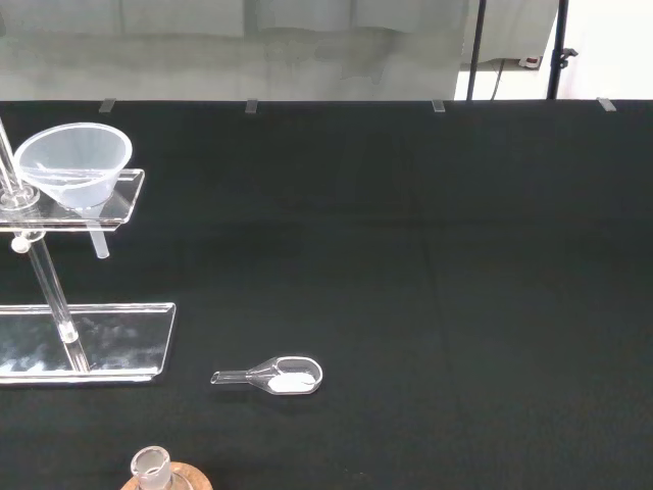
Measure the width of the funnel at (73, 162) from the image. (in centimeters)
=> 8.0 centimeters wide.
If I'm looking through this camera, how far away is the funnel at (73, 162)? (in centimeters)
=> I'd estimate 53.1 centimeters.
